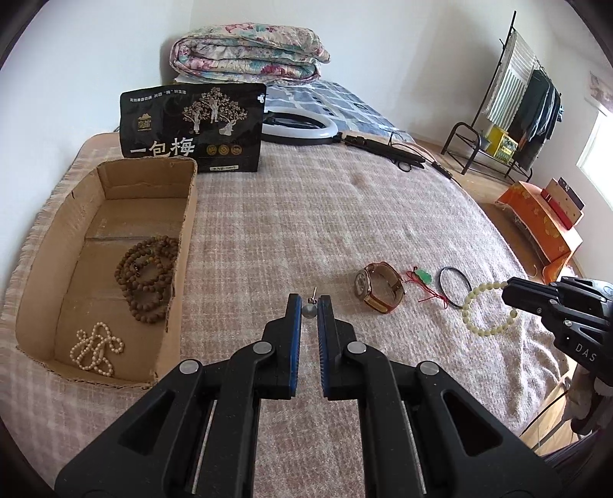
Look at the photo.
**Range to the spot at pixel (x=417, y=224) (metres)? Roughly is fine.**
About 0.37 m.

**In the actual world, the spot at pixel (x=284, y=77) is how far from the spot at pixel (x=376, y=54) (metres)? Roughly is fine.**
About 0.87 m.

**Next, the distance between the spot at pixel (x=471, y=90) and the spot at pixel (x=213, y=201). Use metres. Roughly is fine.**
About 2.47 m.

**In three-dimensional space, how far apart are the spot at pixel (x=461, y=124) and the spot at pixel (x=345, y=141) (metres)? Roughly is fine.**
About 1.71 m.

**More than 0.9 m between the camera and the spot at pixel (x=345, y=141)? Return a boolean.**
False

